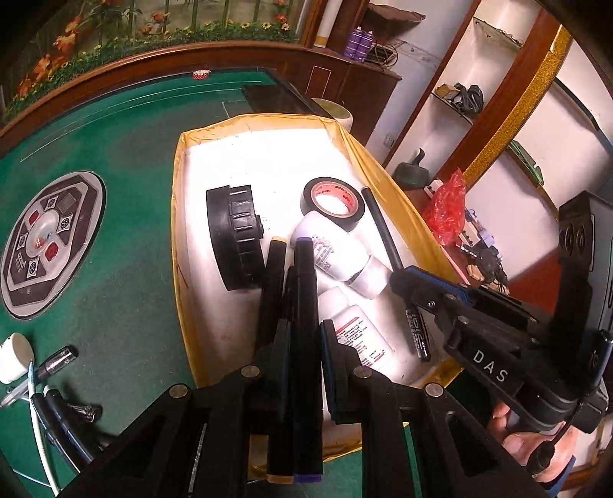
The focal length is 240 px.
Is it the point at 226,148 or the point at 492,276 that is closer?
the point at 226,148

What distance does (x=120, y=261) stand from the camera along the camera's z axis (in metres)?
0.153

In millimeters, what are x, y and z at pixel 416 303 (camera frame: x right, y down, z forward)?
(74, 26, 140)

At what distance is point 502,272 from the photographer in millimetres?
799

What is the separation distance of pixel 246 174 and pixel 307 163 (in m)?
0.065

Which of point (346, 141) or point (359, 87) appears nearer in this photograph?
point (346, 141)

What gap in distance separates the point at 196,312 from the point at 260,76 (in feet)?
1.718

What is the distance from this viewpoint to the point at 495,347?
0.070 metres

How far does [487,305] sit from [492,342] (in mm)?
71

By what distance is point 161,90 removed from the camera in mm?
304

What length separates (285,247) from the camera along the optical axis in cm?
17.9

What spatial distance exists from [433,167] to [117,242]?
4.519ft

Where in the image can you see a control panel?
(46,244)

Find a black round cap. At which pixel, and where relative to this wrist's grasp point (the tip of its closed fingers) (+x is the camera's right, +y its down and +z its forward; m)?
(234, 237), offset (-0.037, -0.050, -0.006)

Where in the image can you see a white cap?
(15, 356)

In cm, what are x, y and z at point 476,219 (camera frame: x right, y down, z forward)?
(84.0, -21.7, 90.3)

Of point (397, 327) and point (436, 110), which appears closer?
point (397, 327)

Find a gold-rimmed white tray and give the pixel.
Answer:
(180,214)

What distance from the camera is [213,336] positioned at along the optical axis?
14.6cm

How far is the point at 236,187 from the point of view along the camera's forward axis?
12.7 cm

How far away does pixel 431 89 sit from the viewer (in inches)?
28.52
